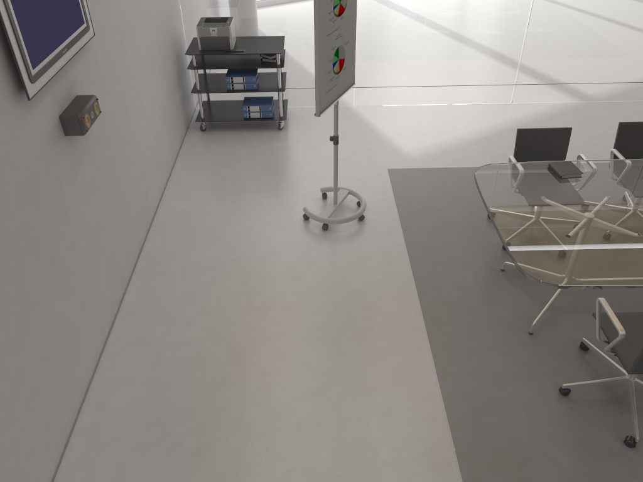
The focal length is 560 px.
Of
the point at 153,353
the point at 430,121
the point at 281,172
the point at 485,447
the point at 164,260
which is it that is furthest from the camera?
the point at 430,121

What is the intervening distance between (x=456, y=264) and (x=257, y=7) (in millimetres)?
3578

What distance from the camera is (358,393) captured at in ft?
10.8

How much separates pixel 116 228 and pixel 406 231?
87.9 inches

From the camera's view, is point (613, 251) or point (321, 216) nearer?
point (613, 251)

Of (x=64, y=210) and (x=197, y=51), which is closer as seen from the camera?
(x=64, y=210)

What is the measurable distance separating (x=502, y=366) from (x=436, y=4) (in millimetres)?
4143

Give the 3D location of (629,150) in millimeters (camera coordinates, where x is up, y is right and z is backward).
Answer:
(723, 2456, -4440)

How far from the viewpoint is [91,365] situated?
3.39m

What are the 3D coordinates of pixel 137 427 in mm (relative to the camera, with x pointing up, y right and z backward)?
(-1042, -1024, -3105)

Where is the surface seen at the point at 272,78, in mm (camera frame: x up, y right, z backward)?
(1778, -533, -6099)

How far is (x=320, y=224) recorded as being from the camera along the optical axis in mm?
4658

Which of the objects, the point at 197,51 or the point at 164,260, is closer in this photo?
the point at 164,260

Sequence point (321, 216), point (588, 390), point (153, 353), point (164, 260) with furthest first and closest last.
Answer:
point (321, 216) → point (164, 260) → point (153, 353) → point (588, 390)

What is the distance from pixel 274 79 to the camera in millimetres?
6083

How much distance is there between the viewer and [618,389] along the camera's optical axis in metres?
3.28

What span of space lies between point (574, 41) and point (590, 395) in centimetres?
448

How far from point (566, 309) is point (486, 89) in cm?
352

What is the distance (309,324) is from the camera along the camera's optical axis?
3735 mm

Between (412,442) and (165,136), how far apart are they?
3606 mm

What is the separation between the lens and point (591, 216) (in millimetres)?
3448

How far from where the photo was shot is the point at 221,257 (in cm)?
432

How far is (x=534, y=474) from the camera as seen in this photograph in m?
2.85
